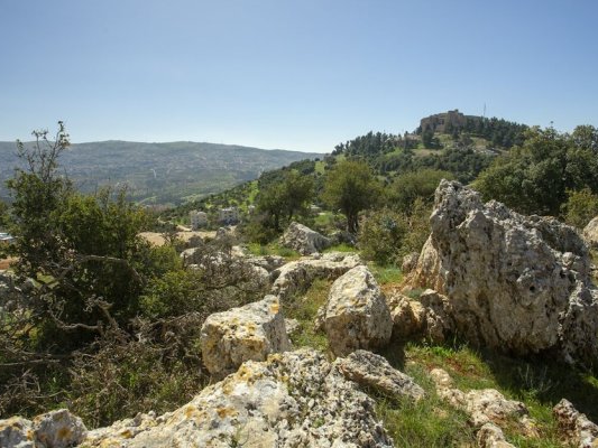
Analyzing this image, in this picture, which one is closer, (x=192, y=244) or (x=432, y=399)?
(x=432, y=399)

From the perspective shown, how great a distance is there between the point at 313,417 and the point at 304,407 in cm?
17

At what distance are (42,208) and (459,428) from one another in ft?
41.2

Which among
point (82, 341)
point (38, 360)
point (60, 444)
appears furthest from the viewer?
point (82, 341)

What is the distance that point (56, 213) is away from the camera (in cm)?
1121

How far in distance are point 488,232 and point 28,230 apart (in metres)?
12.5

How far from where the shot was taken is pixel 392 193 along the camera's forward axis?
2229 inches

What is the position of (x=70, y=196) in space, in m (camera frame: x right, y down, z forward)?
(-7.53, -0.90, 11.92)

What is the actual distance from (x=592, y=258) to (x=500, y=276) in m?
12.7

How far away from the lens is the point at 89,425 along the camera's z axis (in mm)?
6461

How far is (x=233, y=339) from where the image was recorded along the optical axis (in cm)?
612

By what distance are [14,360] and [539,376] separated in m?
12.0

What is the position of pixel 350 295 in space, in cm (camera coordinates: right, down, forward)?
(118, 163, 835)

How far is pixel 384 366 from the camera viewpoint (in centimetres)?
610

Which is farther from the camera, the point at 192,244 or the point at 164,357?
the point at 192,244

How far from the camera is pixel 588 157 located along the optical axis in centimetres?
3510

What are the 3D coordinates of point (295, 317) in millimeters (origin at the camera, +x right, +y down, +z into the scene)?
(-101, 2723, 10569)

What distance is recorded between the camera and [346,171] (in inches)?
1615

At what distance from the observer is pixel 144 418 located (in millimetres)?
4531

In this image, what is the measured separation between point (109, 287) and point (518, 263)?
10832 millimetres

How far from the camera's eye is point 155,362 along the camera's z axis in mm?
7830

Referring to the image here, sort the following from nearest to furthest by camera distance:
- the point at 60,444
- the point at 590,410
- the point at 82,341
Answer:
1. the point at 60,444
2. the point at 590,410
3. the point at 82,341

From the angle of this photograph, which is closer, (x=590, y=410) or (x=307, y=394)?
(x=307, y=394)
